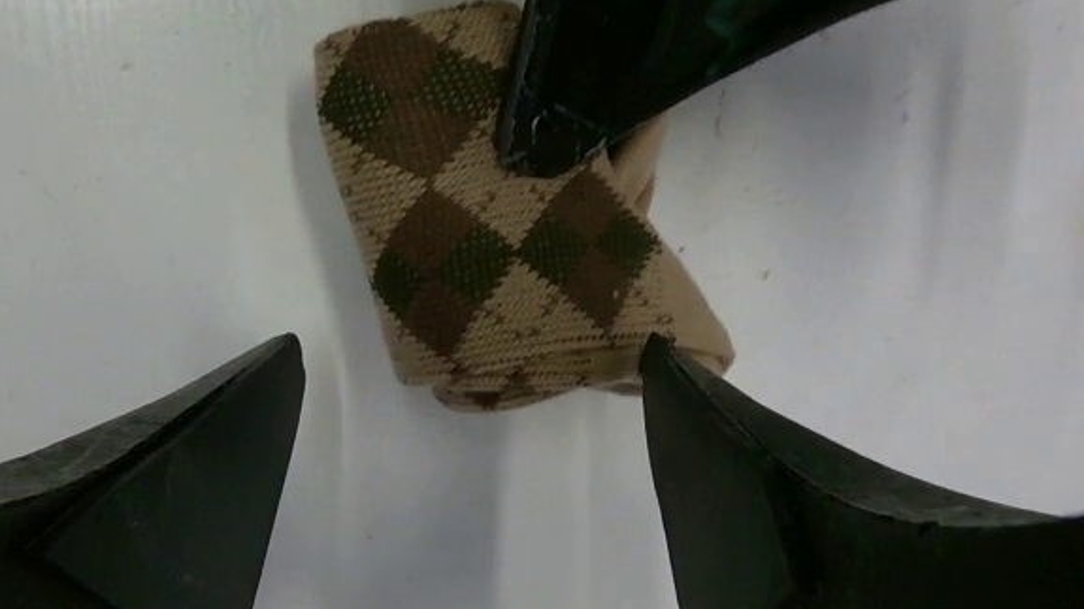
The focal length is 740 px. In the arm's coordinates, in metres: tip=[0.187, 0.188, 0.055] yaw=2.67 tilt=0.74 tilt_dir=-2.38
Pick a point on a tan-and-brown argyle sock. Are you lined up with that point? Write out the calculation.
Tan-and-brown argyle sock: at (525, 287)
Where the gripper would land if lowered straight down: (469, 356)
Error right in the image ~ 0.011 m
Error up in the image ~ 0.014 m
Image right, in the arm's axes = (cos(yaw), sin(yaw)) = (cos(2.67), sin(2.67)) = (-0.891, 0.454)
Image up, in the arm's axes = (-sin(yaw), cos(yaw)) = (-0.454, -0.891)
Move = error right * image right + error up * image up = 0.011 * (-0.891, 0.454) + 0.014 * (-0.454, -0.891) = (-0.016, -0.007) m
Goal = tip + move = (0.187, 0.188) + (-0.016, -0.007) = (0.171, 0.181) m
Distance to move = sqrt((-0.016)**2 + (-0.007)**2) = 0.017 m
Lined up (within 0.02 m)? 0.017 < 0.02, so yes
